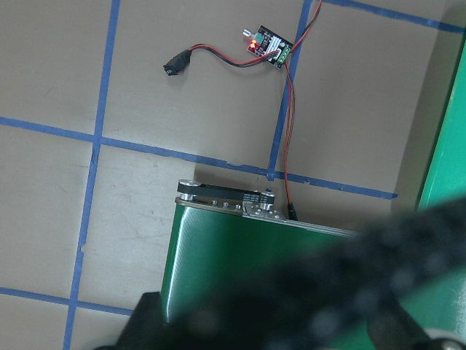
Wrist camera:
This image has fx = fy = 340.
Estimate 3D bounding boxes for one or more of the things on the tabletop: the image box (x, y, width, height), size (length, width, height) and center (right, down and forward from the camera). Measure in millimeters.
black power connector: [163, 50, 28, 26], [40, 19, 20], [-68, -143, 436] mm

